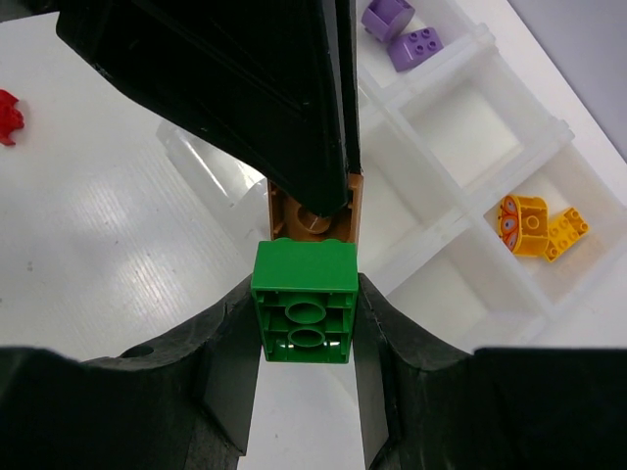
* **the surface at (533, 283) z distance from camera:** 33.2 centimetres
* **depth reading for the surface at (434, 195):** 35.5 centimetres
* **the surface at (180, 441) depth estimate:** 6.6 centimetres
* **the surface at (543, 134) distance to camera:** 36.1 centimetres
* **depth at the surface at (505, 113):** 43.4 centimetres
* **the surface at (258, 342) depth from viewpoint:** 12.5 centimetres
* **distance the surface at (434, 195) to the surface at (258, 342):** 27.1 centimetres
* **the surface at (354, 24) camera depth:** 11.1 centimetres
